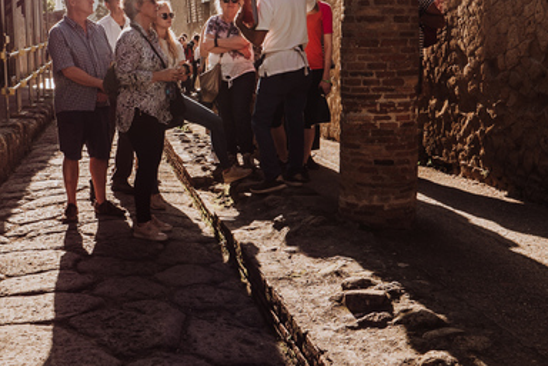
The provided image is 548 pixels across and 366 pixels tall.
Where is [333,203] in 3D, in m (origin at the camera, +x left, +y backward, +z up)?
(-0.37, -5.28, -0.13)

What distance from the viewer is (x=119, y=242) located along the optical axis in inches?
194

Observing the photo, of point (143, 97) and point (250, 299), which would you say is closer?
point (250, 299)

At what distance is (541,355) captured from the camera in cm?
287

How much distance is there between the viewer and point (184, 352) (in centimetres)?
330

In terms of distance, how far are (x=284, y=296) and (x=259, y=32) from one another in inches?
98.9

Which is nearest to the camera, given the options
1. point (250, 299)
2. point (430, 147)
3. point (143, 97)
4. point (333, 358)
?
point (333, 358)

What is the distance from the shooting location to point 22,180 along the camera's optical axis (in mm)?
7477

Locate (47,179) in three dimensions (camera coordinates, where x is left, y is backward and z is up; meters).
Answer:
(2.05, -7.44, 0.03)

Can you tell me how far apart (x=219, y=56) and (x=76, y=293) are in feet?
9.83

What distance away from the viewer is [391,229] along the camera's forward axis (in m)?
4.67

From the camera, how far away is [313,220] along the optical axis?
4.66m

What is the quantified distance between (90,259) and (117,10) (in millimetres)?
3187

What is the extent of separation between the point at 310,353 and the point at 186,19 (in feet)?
93.9

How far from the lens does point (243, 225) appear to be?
5.00m

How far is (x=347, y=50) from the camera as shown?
472cm

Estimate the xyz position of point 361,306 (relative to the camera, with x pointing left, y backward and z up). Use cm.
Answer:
(-34, -331, -49)

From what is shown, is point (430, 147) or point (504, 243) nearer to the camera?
point (504, 243)

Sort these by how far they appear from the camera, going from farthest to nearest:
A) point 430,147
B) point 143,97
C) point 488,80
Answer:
point 430,147 > point 488,80 > point 143,97

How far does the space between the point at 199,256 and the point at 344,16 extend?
1.58m

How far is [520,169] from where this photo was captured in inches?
225

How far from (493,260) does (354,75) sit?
129 centimetres
